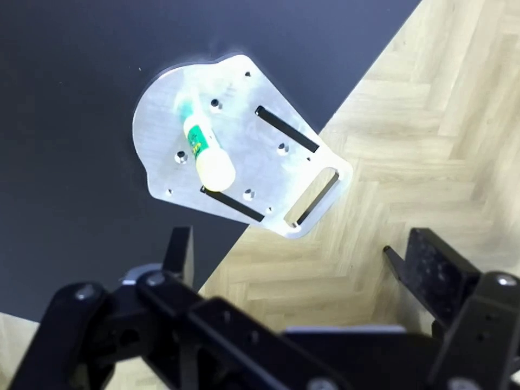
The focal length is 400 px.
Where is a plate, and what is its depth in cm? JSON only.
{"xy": [250, 149], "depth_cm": 46.8}
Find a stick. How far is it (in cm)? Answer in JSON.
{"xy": [205, 151], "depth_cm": 36.1}
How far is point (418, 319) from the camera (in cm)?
196.8
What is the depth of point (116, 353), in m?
0.11
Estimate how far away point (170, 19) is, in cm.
39.9
